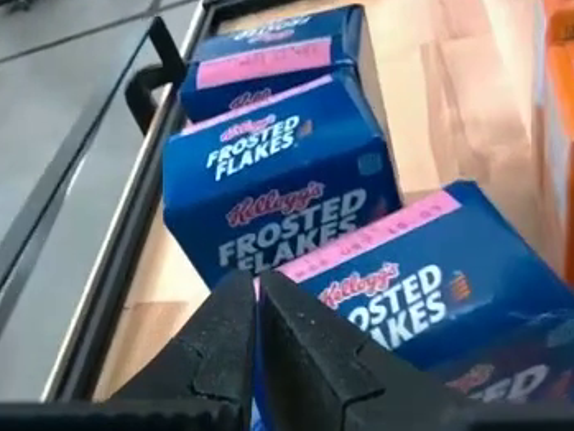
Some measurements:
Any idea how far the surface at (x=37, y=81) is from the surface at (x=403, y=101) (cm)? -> Best guess: 287.3 centimetres.
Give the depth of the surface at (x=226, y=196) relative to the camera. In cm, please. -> 16.4 centimetres, roughly.
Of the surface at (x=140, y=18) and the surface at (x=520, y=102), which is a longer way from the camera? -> The surface at (x=140, y=18), it's more distant.
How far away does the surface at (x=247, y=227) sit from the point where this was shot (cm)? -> Roughly 17.2 centimetres from the viewpoint.
